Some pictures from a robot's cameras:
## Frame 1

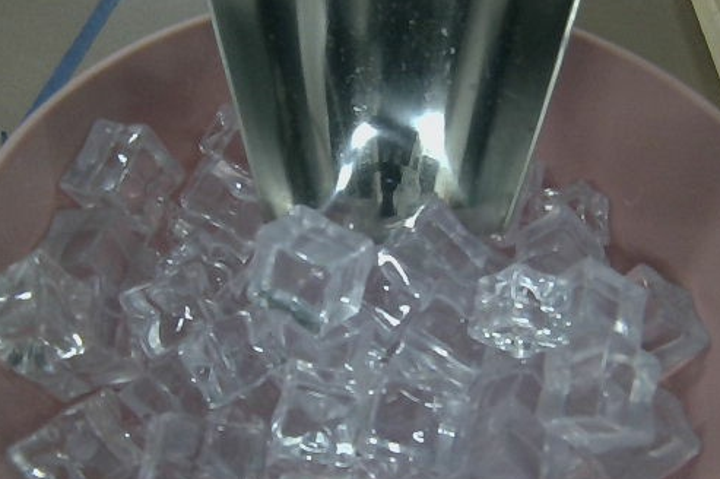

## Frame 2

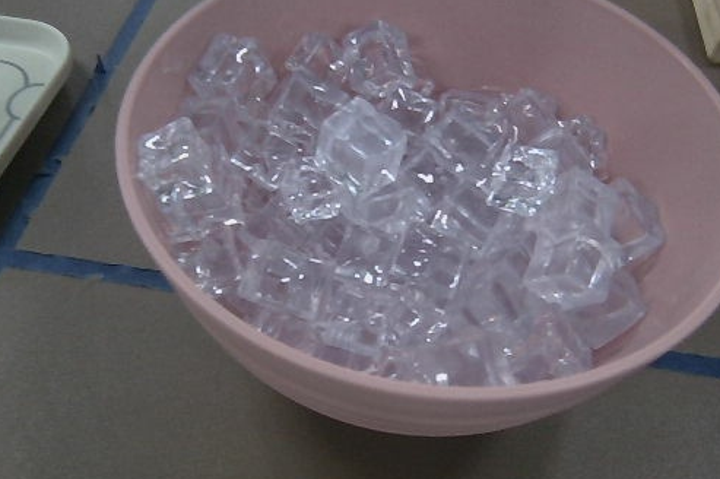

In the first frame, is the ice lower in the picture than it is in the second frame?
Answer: yes
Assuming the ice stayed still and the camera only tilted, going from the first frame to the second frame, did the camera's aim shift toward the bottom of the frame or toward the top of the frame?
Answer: toward the bottom of the frame
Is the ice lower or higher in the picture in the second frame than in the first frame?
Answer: higher
